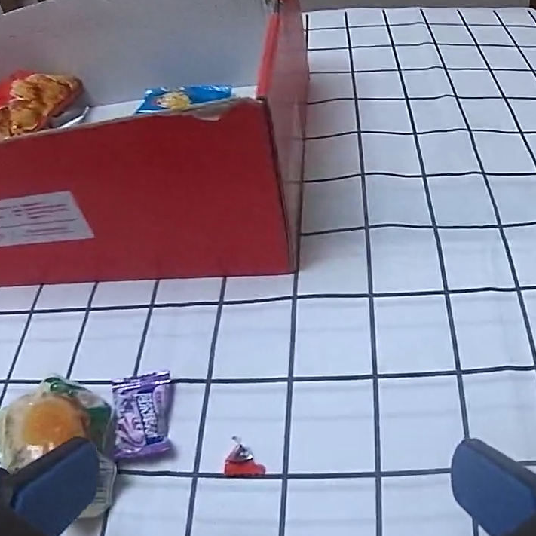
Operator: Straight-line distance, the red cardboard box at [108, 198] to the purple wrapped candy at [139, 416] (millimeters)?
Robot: 104 millimeters
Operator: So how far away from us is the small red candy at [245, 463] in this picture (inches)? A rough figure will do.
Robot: 9 inches
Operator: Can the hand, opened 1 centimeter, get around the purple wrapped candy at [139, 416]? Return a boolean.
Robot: false
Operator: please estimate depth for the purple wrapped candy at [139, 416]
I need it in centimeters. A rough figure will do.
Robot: 25 centimeters
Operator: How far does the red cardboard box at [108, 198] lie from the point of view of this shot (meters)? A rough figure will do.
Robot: 0.26 meters
